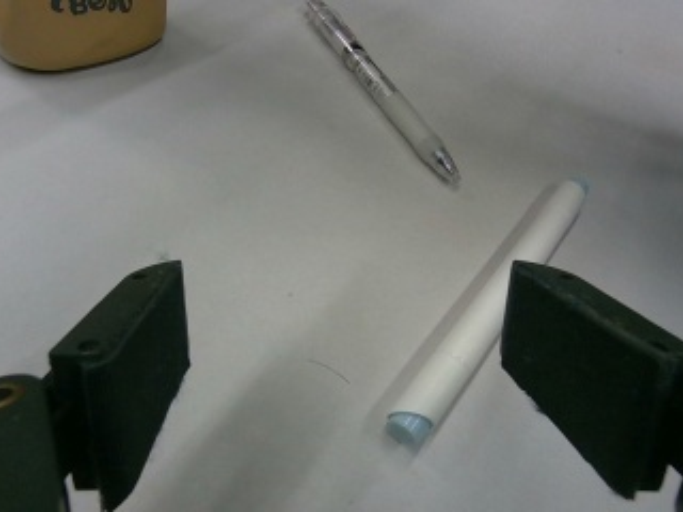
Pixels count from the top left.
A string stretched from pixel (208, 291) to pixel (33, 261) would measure 5.8 cm.
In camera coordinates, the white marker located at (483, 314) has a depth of 16.5 cm.
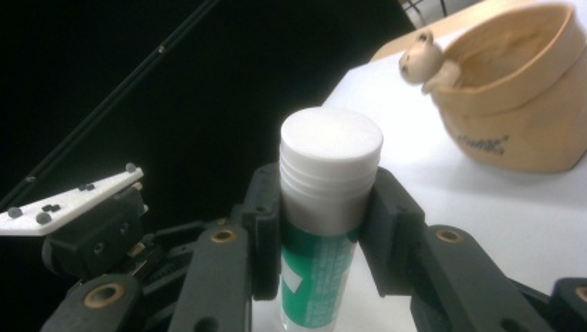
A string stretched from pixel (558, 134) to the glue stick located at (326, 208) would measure 16.1 cm.
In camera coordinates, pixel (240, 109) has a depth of 115.9 cm.
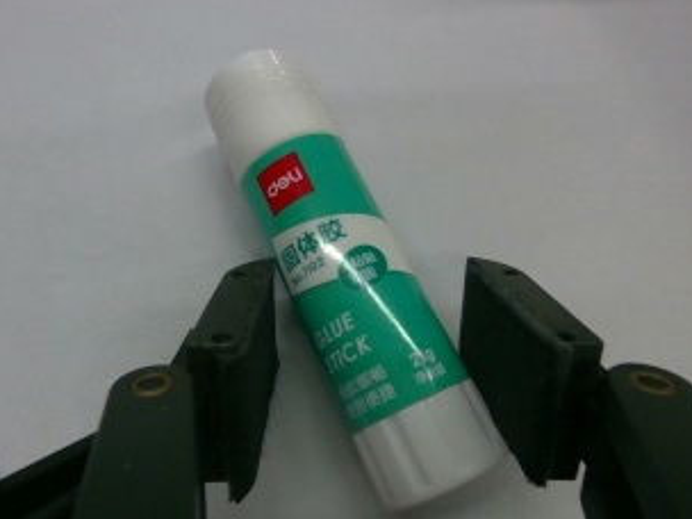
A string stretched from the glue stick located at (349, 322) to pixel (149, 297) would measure 5.1 cm.
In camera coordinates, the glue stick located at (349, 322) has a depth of 9.0 cm.
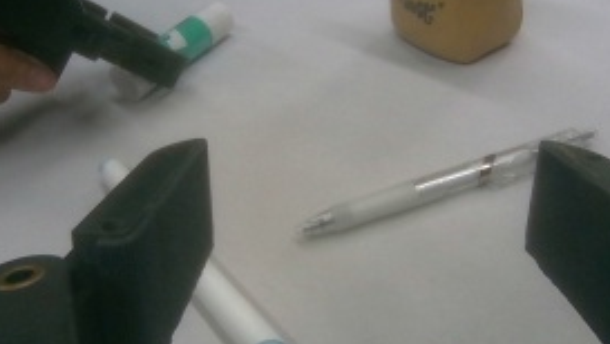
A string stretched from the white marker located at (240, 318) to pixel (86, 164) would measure 14.4 cm.
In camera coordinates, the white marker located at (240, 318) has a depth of 18.2 cm.
